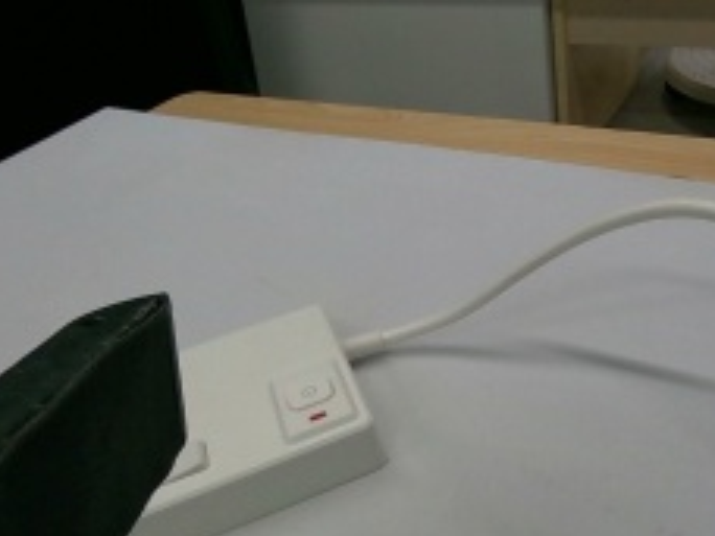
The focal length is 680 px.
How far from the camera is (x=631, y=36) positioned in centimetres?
138.6

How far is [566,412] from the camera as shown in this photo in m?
0.27

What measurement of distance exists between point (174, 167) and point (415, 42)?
1.20 meters

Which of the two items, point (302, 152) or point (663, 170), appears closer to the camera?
point (663, 170)

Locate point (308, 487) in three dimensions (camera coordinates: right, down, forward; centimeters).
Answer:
(-1.8, 8.3, 26.1)

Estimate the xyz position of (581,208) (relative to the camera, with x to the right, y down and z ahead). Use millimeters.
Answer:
(132, -35, 388)

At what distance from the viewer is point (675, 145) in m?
0.46

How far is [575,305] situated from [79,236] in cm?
34.3

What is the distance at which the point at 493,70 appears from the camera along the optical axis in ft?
5.13

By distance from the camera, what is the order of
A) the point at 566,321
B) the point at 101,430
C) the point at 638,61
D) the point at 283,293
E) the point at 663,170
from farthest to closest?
the point at 638,61 → the point at 663,170 → the point at 283,293 → the point at 566,321 → the point at 101,430

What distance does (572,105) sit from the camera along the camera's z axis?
1.56 m

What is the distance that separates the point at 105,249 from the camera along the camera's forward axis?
469mm

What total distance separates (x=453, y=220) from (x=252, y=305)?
0.13 meters

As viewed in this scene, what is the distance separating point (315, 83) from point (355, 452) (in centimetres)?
169.9

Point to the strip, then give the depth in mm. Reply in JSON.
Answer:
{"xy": [258, 427], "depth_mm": 266}

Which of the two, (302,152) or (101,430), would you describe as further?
(302,152)

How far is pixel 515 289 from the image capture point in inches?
13.39

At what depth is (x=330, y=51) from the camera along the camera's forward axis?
1.77 metres
